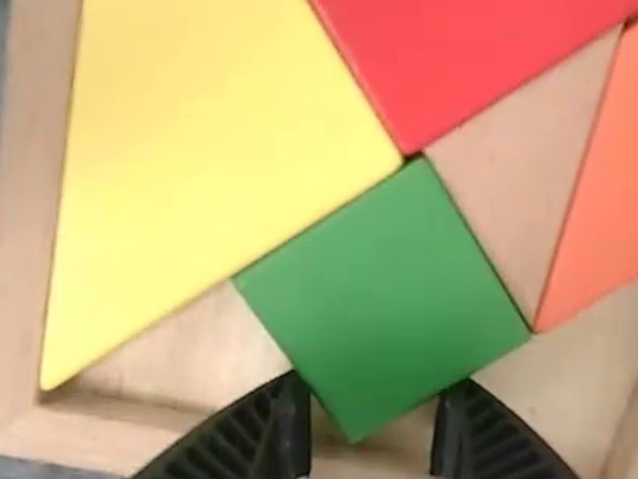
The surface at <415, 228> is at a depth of 0.116 meters.
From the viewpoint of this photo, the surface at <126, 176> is 0.117 meters away.
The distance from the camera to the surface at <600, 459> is 0.134 meters.
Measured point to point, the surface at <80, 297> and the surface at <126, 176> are 0.023 meters apart.
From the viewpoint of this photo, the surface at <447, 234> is 0.116 meters away.
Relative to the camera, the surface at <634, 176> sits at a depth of 0.114 meters.
